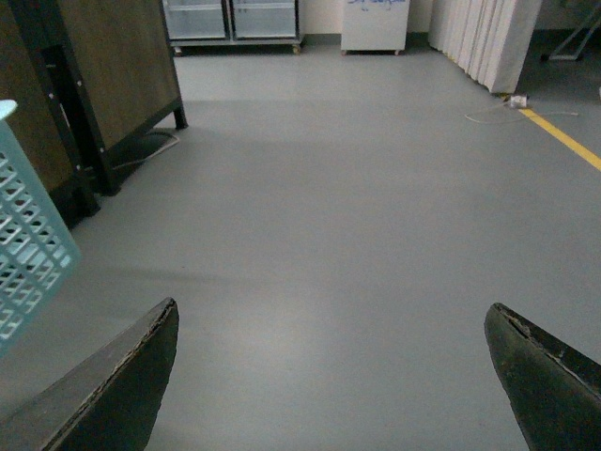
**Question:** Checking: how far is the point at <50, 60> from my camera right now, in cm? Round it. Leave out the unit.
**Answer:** 100

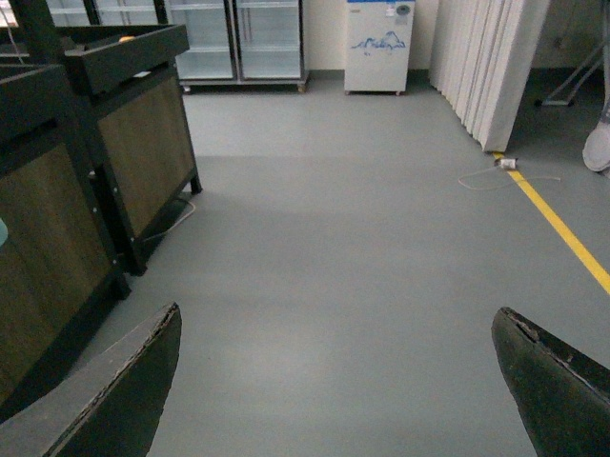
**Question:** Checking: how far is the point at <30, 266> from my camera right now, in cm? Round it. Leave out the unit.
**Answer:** 90

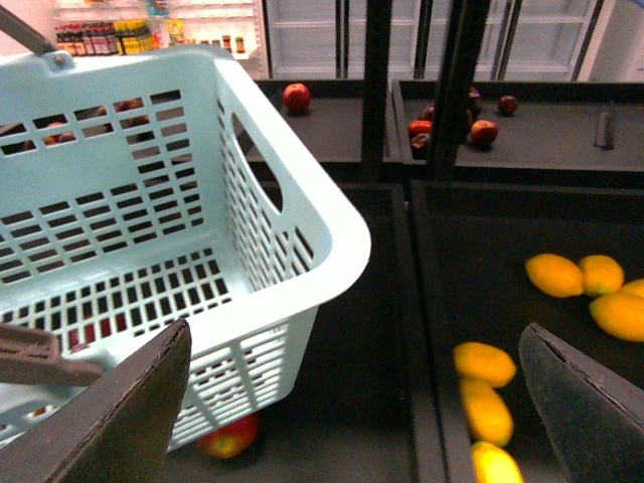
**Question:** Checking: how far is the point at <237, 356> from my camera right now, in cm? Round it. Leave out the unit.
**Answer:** 20

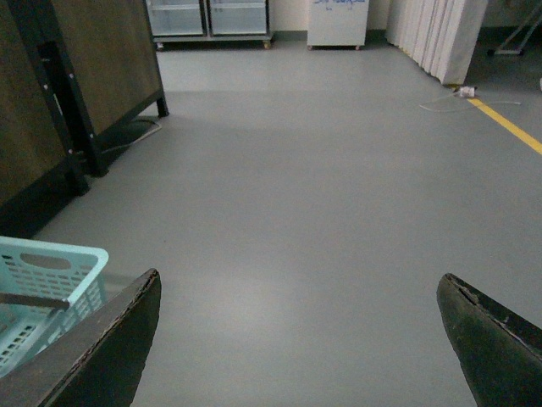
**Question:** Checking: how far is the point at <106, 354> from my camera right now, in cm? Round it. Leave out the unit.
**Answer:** 7

